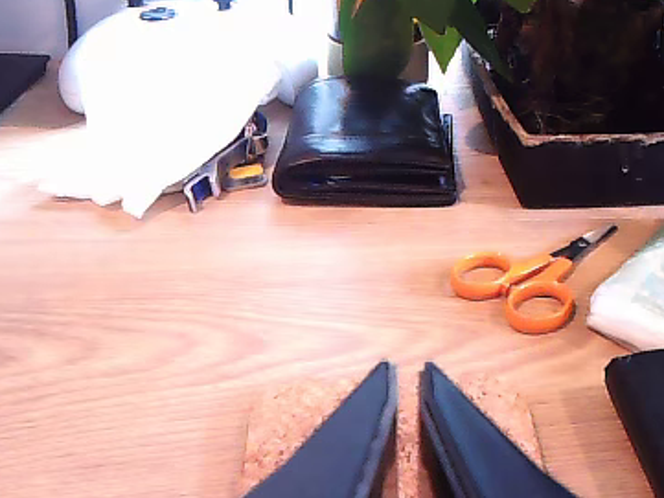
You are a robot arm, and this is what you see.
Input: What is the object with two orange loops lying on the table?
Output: A pair of scissors
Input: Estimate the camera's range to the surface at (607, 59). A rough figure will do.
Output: About 46 centimeters
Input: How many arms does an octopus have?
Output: An octopus has eight arms.
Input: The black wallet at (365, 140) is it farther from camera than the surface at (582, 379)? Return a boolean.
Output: True
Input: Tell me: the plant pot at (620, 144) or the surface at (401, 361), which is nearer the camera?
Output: The surface at (401, 361)
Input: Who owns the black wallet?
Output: I can't tell from the photo who owns the wallet.
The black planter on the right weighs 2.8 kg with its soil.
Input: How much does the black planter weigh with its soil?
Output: The black planter weighs 2.8 kg with its soil.
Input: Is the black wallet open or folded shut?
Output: Folded shut
